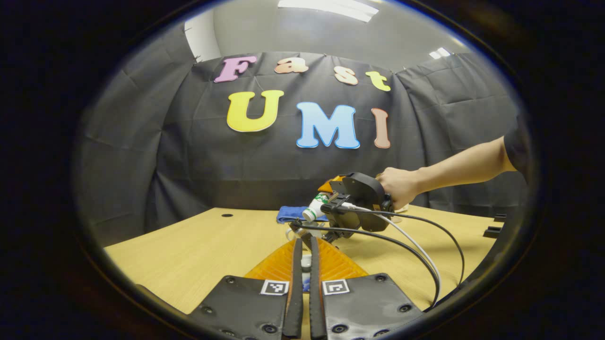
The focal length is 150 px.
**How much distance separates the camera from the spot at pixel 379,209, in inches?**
Roughly 9.2 inches

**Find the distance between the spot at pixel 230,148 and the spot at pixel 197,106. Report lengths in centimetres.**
Roughly 47.0 centimetres

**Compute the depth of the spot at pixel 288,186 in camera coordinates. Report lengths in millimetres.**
Roughly 795 millimetres

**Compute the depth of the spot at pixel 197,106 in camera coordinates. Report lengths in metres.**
Roughly 0.730 metres

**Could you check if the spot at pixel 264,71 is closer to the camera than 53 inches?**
Yes

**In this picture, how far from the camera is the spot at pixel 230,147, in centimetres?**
Roughly 76.9 centimetres

